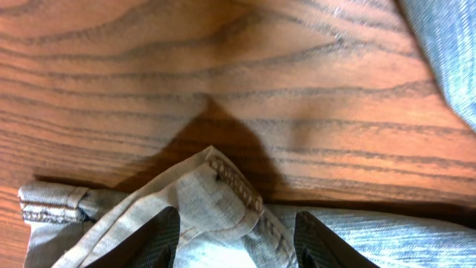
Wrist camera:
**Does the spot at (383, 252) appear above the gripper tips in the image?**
no

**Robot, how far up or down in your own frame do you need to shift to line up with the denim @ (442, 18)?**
up 0.072 metres

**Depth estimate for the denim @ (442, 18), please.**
0.077 metres

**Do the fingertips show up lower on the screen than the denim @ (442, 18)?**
yes

